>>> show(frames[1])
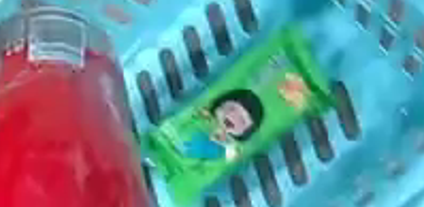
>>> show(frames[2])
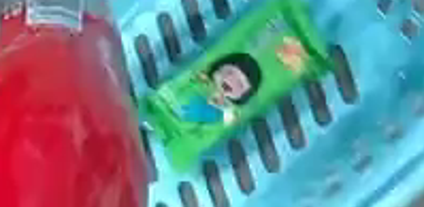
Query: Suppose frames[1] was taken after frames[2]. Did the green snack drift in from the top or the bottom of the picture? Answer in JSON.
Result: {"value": "the top"}
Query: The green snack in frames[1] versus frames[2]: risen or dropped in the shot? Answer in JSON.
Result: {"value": "dropped"}
